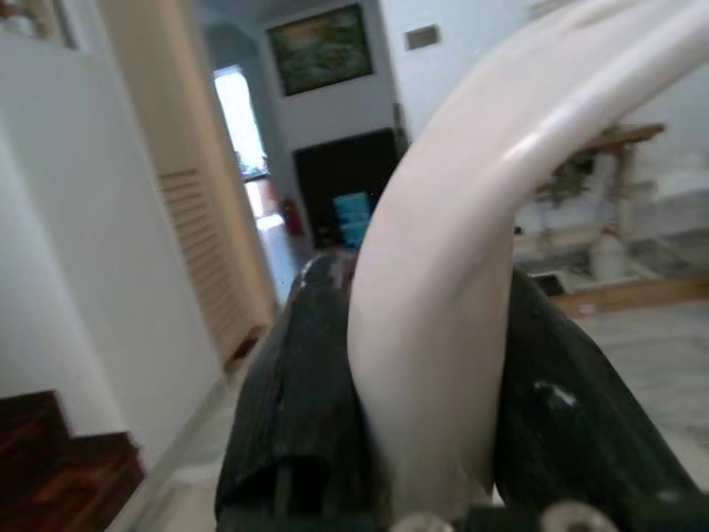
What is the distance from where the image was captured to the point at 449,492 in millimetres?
63

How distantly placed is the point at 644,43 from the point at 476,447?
2.57 inches

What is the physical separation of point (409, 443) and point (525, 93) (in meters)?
0.06

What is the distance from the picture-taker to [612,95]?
72mm

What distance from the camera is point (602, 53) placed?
7.2 centimetres

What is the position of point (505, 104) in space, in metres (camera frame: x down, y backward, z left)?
(-0.028, -0.080, -0.027)

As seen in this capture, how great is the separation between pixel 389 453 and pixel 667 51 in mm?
73

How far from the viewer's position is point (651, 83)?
72 millimetres

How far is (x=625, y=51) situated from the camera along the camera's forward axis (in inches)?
2.74

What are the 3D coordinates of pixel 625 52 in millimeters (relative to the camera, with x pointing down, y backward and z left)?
(-32, -70, -42)

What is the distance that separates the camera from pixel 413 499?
0.06 m

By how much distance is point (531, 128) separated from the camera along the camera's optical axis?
7.6 cm

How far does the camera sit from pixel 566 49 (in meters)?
0.08

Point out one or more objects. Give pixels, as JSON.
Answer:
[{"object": "dustpan handle", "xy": [475, 211]}]
